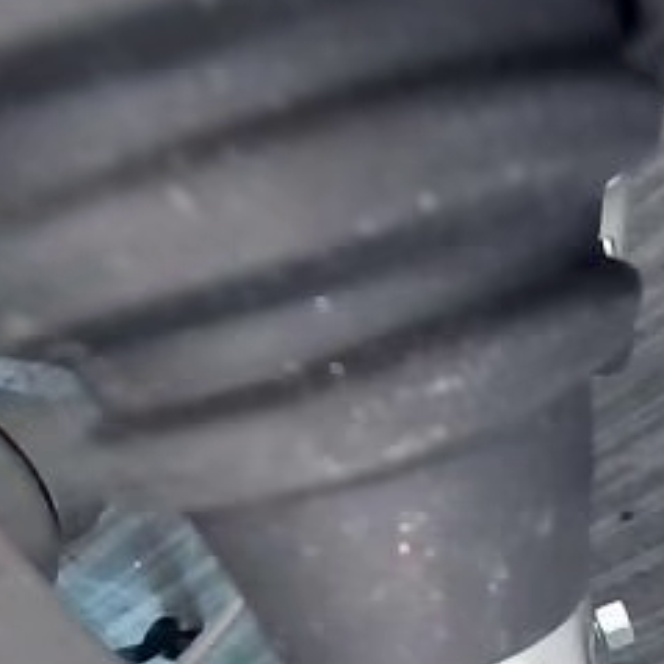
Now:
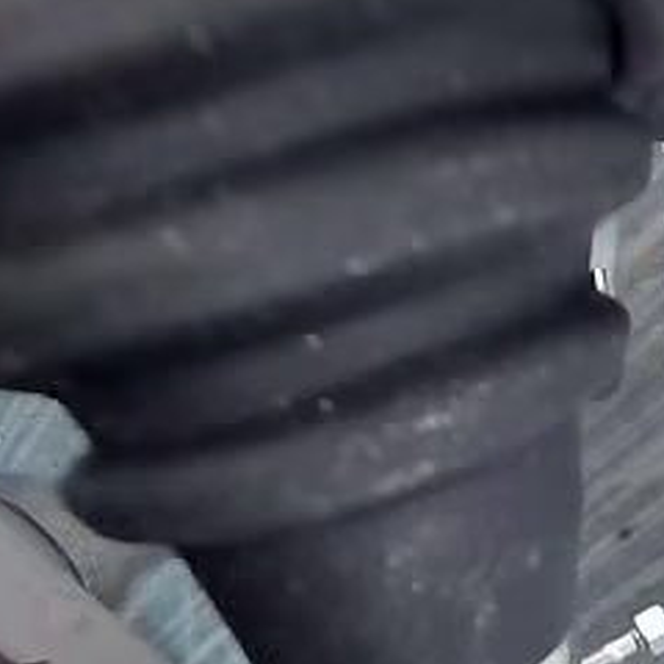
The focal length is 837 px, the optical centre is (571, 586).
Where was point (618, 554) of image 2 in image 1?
[617, 536]
